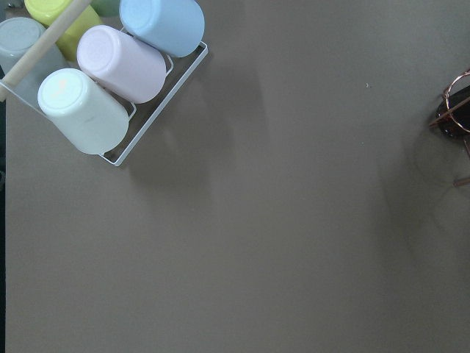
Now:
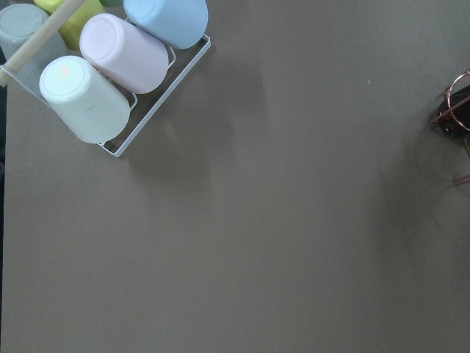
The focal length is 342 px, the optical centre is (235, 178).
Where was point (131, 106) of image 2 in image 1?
[129, 115]
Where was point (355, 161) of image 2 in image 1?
[355, 164]
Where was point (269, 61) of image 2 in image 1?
[266, 66]
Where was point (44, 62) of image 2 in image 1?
[42, 74]
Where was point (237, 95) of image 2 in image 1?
[236, 102]
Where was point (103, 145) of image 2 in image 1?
[103, 155]
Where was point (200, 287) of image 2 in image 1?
[204, 295]
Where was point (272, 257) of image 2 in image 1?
[275, 262]
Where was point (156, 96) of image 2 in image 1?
[155, 103]
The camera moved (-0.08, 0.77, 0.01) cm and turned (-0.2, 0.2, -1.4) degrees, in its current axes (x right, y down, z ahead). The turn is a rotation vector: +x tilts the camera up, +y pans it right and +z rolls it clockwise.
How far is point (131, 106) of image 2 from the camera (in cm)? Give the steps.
In image 1: (129, 115)
Lens distortion: small
With the camera's turn undone = (129, 115) rotated by (0.2, -0.2, 1.4) degrees = (129, 111)
Disparity in y = 111 - 106 = 5 px, too small to triangulate
Depth by eye ~ 50.6 cm
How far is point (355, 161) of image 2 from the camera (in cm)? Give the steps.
In image 1: (355, 164)
Lens distortion: small
With the camera's turn undone = (355, 164) rotated by (0.2, -0.2, 1.4) degrees = (354, 166)
Disparity in y = 166 - 161 = 5 px, too small to triangulate
Depth by eye ~ 48.2 cm
